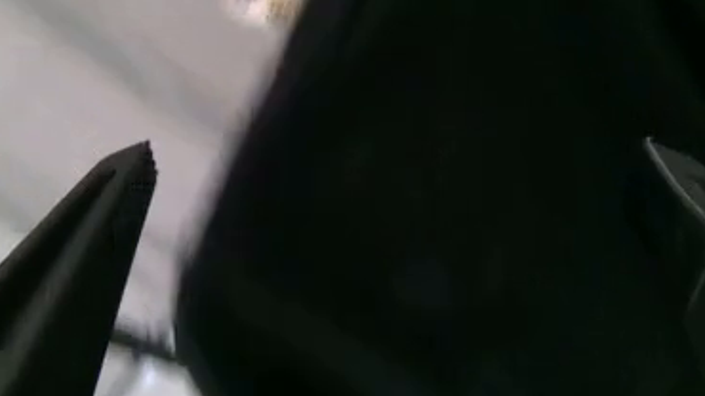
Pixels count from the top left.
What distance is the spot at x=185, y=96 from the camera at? About 1.51 meters from the camera.
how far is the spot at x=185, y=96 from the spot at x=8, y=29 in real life It comes to 0.42 meters.
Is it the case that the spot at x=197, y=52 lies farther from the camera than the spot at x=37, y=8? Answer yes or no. yes
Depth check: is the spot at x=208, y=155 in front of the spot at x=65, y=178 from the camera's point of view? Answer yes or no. no
